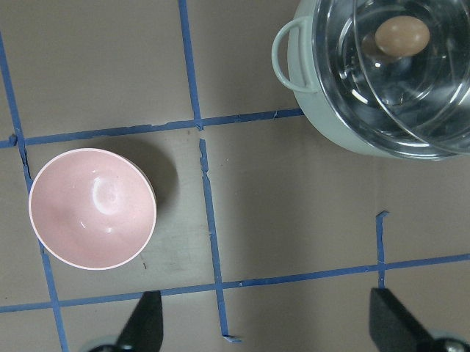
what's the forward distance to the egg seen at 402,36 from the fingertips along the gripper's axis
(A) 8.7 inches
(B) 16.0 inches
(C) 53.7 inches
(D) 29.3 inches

A

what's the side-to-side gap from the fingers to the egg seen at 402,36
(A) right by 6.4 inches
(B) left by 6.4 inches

A

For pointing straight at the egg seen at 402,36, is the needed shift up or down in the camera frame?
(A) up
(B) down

A

